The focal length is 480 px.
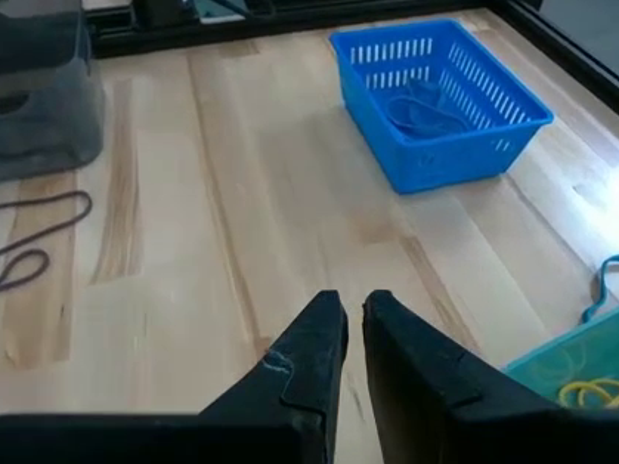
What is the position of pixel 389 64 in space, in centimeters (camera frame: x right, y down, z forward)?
(6.8, -14.2, 40.7)

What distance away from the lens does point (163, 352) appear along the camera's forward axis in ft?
0.869

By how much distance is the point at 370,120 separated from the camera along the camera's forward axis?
1.163ft

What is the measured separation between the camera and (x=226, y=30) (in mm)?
492

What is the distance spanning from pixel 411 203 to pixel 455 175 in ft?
0.122

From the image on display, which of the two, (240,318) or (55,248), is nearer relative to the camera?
(240,318)

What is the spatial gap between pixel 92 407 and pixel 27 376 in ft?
0.141

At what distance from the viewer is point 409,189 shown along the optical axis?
13.45 inches

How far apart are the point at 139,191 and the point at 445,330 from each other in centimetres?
23.2

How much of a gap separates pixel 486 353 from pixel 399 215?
11.1cm

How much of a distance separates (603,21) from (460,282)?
8.908 ft

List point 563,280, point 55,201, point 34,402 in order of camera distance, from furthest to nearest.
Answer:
point 55,201, point 563,280, point 34,402

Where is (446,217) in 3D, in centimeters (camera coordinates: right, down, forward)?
(9.5, -1.0, 33.2)

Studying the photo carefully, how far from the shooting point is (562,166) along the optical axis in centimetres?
36.8

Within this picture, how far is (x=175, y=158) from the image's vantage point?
0.374 metres

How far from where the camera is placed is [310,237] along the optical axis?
1.051 feet

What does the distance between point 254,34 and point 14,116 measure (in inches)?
10.43

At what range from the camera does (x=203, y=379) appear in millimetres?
254

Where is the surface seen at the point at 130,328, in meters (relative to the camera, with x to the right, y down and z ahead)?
(-0.102, 0.055, 0.275)

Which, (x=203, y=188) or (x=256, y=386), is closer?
(x=256, y=386)

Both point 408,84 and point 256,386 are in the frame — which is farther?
point 408,84

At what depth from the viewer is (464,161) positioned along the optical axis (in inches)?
12.94

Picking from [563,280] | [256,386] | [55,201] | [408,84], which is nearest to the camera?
[256,386]
